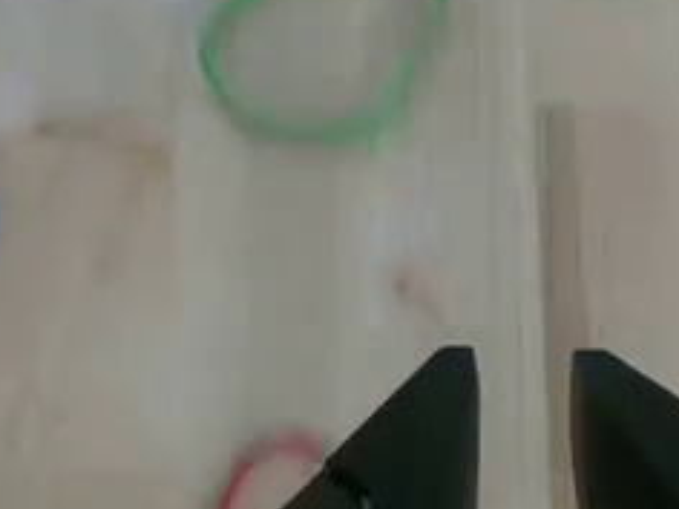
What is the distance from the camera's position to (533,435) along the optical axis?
0.720 feet

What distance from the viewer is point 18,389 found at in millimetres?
213

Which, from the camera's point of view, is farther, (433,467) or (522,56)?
(522,56)

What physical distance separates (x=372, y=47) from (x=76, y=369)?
0.340ft

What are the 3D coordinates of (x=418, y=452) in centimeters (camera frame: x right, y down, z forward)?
(0.7, 1.6, 7.7)

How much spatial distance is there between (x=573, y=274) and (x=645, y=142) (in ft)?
0.136

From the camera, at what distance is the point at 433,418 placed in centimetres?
8.4

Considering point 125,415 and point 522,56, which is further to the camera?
point 522,56

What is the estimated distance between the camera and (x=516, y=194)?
0.759 ft

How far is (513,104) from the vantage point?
236mm

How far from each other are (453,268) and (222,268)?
0.178 feet

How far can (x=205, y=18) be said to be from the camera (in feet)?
0.768

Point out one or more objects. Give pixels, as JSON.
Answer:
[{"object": "thin red rubber band", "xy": [260, 501]}]

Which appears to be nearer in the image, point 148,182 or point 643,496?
point 643,496

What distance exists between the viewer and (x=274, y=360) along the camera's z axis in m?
0.218

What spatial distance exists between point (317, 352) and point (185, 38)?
0.082 metres

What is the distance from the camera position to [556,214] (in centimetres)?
23.1

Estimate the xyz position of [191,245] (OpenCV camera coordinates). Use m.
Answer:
(-0.033, -0.002, 0.222)
